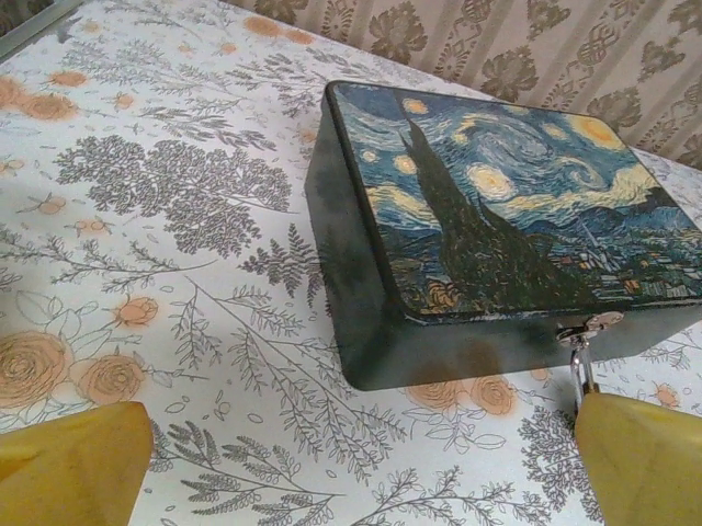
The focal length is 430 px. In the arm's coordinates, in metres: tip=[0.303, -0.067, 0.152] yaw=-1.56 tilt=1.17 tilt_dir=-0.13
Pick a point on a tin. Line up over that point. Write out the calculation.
Tin: pixel (494, 208)
Going straight down, the gripper lands at: (275, 522)
Error right in the picture ≈ 0.094 m
Error up in the picture ≈ 0.142 m
Picture right, in the arm's axes = (cos(yaw), sin(yaw)) = (cos(-1.56), sin(-1.56)) = (0.011, -1.000)
Picture up, in the arm's axes = (-sin(yaw), cos(yaw)) = (1.000, 0.011)
Move = error right × picture right + error up × picture up = 0.094 × (0.011, -1.000) + 0.142 × (1.000, 0.011) = (0.143, -0.092) m
Goal = tip + move = (0.303, -0.067) + (0.143, -0.092) = (0.446, -0.159) m
Distance to move = √(0.143² + (-0.092)²) = 0.170 m
Lined up already (within 0.02 m)? 0.170 ≥ 0.02, so no
